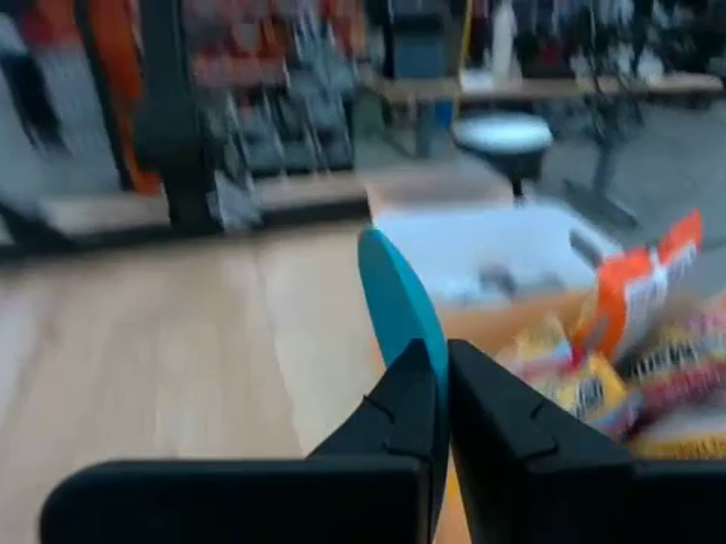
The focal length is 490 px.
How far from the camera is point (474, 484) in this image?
0.08 metres

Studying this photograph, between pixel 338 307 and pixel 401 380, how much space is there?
1.312 ft

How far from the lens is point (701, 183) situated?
3097 millimetres

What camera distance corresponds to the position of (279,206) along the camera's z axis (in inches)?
25.91

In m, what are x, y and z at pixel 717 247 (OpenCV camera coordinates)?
(1.787, -0.126, 2.335)

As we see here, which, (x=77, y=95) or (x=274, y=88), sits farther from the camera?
(x=77, y=95)

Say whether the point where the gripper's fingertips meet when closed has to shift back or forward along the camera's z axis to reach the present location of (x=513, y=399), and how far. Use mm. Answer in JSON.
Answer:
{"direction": "back", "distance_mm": 36}

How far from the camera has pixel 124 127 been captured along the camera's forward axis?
2.30 m

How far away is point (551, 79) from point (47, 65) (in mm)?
2332

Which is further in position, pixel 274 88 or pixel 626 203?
pixel 626 203

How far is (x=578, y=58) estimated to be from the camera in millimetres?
2644

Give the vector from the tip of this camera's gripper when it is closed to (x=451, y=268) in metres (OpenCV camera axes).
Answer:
(0.074, -0.023, 0.386)

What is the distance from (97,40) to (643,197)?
3019 millimetres

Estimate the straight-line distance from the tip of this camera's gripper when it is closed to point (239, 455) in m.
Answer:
0.26

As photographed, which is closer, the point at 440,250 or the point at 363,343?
the point at 363,343

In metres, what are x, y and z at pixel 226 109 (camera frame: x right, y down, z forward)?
(-0.574, -0.687, 2.087)

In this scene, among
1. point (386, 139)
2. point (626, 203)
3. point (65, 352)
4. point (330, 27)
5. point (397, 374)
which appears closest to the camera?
point (397, 374)

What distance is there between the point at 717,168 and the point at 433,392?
4195 mm

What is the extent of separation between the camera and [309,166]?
225.2 centimetres

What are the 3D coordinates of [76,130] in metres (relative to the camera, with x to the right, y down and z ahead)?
(-1.371, -0.678, 2.398)

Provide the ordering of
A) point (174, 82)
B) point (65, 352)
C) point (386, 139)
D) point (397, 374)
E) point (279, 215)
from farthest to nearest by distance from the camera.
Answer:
1. point (386, 139)
2. point (279, 215)
3. point (174, 82)
4. point (65, 352)
5. point (397, 374)

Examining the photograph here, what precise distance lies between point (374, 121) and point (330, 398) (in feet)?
13.56

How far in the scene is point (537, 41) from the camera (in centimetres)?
261.9

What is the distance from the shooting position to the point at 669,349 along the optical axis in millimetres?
272

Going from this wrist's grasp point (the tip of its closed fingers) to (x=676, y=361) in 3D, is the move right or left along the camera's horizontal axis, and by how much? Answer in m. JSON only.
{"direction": "right", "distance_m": 0.161}

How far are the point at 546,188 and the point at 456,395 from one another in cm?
327.0

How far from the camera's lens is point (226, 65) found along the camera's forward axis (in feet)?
6.62
